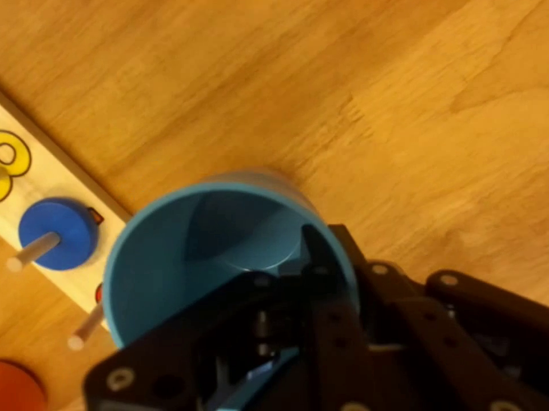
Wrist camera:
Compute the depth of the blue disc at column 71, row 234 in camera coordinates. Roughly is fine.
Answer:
21 cm.
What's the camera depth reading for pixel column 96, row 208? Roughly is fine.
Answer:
22 cm.
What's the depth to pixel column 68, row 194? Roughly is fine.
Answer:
21 cm.
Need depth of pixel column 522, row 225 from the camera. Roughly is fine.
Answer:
22 cm.
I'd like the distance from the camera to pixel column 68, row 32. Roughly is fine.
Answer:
20 cm.
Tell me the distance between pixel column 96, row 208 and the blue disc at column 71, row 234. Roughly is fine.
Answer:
2 cm.
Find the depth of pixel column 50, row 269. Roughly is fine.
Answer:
23 cm.
